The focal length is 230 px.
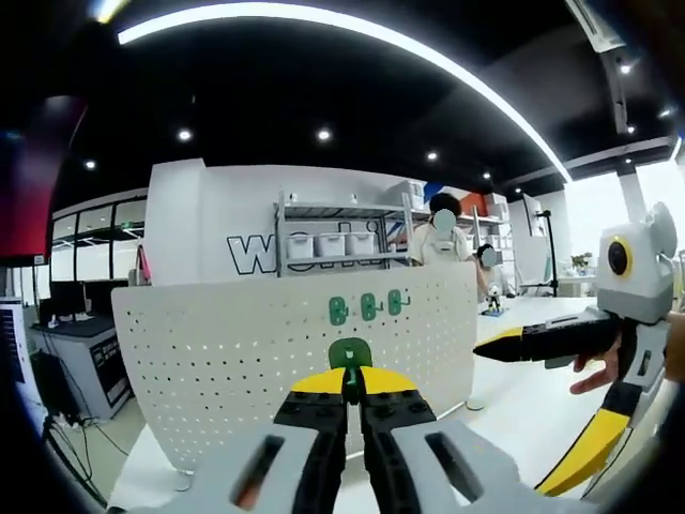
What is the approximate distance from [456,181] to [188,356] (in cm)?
467.1

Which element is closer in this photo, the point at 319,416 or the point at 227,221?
the point at 319,416

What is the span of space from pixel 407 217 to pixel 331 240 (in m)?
0.963

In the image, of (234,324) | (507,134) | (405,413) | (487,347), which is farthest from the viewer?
(507,134)

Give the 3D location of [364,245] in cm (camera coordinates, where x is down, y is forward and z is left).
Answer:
(-17.7, 243.5, -17.2)

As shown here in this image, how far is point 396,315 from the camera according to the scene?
0.378 m

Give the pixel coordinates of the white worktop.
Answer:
[535, 418]

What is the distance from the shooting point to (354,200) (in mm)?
2489

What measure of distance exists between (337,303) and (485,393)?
1.697 feet

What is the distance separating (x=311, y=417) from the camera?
0.203ft

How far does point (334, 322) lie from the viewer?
33.4cm

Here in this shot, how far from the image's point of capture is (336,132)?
2.518 meters

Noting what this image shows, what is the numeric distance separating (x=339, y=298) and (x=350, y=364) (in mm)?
218

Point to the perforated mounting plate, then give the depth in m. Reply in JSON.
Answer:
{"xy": [246, 343], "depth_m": 0.282}

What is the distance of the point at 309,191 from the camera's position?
2.863 meters

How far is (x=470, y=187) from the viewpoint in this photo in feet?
13.670

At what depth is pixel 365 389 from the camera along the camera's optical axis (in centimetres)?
8.2

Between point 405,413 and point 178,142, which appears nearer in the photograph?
point 405,413

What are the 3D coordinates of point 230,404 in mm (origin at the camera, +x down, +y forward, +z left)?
(217, 261, 180)

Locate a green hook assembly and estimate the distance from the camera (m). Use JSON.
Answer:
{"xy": [350, 354], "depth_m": 0.125}
